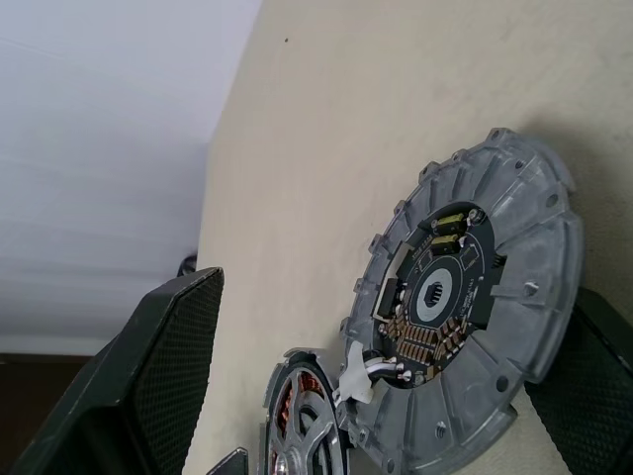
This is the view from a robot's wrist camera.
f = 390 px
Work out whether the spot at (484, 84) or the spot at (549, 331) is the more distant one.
The spot at (484, 84) is deeper.
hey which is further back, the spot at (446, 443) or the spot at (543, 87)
It would be the spot at (543, 87).
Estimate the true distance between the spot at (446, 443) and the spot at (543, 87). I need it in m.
Approximately 0.102 m.
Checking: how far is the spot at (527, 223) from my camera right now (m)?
Its depth is about 0.084 m.
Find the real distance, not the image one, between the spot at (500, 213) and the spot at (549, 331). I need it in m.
approx 0.033 m
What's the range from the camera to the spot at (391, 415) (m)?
Close to 0.110 m.
